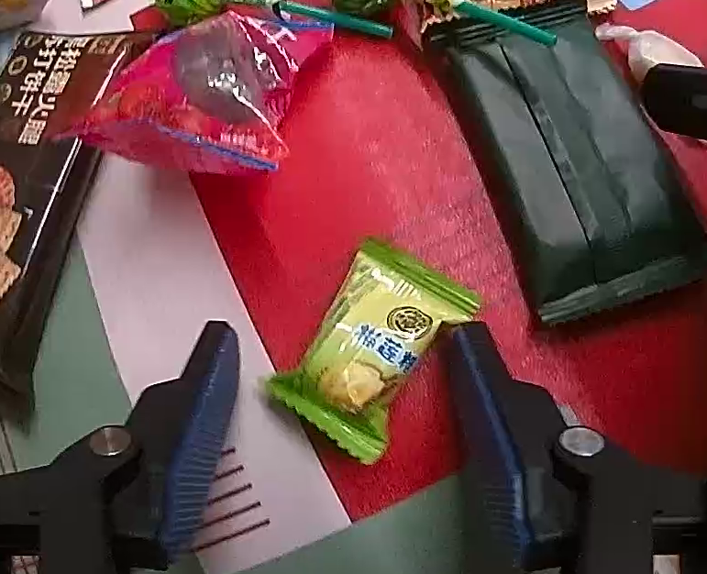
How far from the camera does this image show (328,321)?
123 mm

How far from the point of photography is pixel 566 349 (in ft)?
0.418

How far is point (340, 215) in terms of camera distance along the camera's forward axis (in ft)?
0.468

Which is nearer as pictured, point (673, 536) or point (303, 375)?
point (673, 536)

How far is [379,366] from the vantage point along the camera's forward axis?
117mm

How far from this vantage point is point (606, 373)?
4.91 inches

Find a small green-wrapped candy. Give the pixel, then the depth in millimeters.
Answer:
(374, 360), 117 millimeters

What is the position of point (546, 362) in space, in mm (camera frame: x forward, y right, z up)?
(127, 45, -19)

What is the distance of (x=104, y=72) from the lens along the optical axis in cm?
14.6

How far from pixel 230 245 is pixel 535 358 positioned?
81mm

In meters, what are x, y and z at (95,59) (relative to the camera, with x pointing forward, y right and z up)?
(0.147, -0.078, 0.066)

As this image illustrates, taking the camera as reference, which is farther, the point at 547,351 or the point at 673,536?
the point at 547,351

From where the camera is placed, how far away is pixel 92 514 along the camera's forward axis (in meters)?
0.067

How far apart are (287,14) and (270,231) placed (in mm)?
69

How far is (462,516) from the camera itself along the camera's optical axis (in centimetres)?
11.8

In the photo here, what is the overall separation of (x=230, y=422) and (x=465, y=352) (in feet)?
0.187

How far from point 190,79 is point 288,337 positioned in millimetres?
65

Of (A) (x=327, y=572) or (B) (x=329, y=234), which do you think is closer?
(A) (x=327, y=572)
